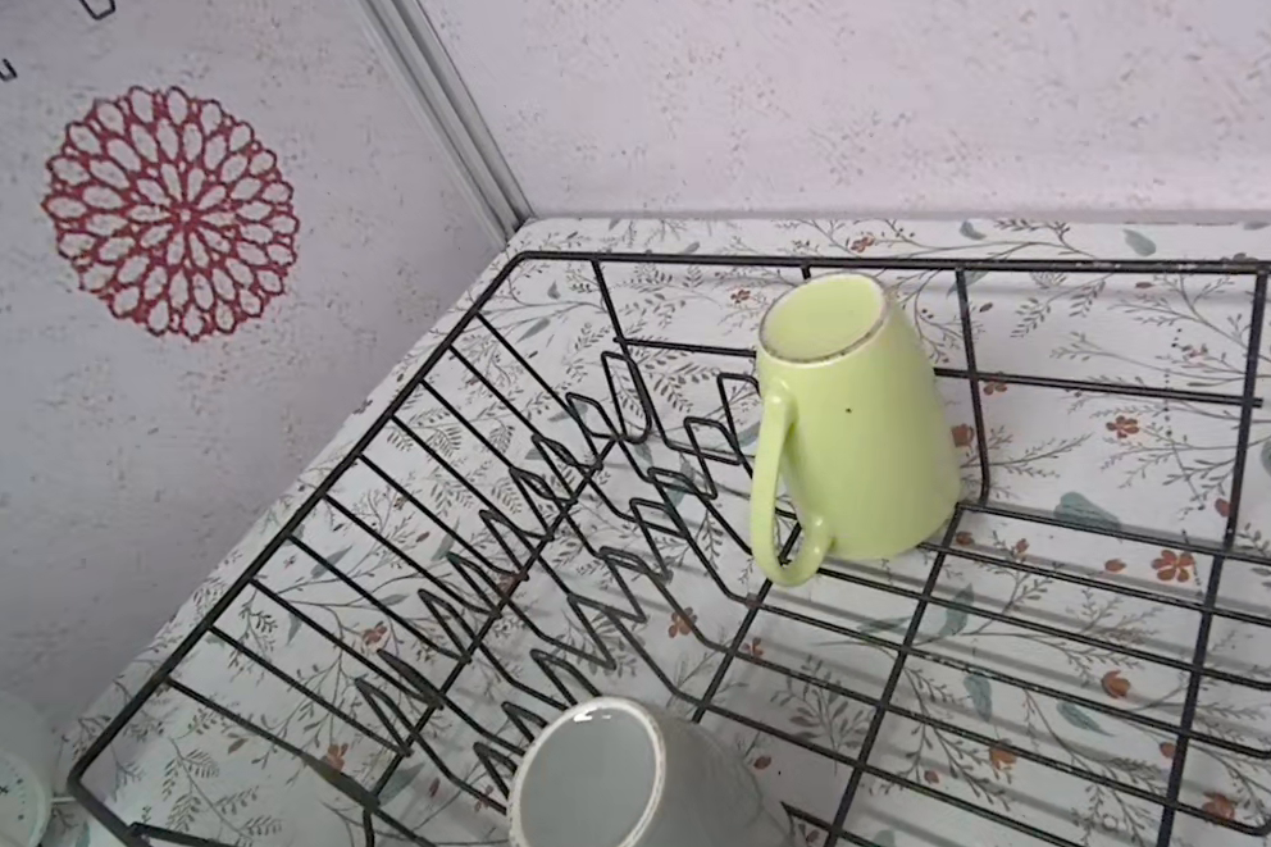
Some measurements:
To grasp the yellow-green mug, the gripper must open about 8.1 centimetres.
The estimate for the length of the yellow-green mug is 11.9 centimetres.
